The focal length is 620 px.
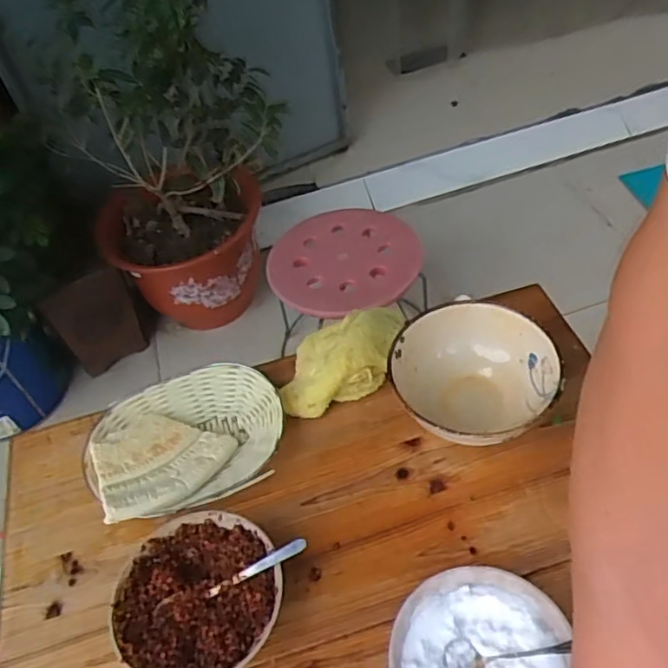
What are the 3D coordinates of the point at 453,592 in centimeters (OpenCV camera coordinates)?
(9.9, 21.5, 51.7)

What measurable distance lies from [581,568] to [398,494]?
12.21 inches

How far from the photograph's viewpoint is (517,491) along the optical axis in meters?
0.611

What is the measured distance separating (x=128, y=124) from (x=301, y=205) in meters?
0.729

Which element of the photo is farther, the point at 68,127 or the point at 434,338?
the point at 68,127

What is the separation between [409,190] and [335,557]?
1.391 metres

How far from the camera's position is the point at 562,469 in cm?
61.8

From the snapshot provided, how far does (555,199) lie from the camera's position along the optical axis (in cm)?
171.1

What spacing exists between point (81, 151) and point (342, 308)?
0.643 metres

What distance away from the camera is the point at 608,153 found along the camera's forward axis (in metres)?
1.726

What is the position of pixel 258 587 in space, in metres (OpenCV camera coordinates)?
(-0.064, 0.215, 0.528)

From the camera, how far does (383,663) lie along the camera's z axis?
52.6 cm

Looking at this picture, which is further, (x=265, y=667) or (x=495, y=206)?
(x=495, y=206)

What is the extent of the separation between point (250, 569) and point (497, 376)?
12.67 inches

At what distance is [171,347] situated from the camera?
1523mm

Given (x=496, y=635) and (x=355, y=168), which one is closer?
(x=496, y=635)

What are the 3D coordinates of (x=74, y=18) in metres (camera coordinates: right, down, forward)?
(-0.498, -0.604, 1.190)

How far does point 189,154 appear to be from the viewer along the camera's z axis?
1.305 metres

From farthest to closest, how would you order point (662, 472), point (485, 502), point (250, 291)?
point (250, 291) > point (485, 502) > point (662, 472)

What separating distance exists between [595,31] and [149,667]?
2.186 m

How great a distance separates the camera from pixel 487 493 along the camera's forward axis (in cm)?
61.3

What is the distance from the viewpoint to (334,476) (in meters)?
0.643

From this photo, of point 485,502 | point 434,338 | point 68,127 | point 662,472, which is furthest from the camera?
point 68,127
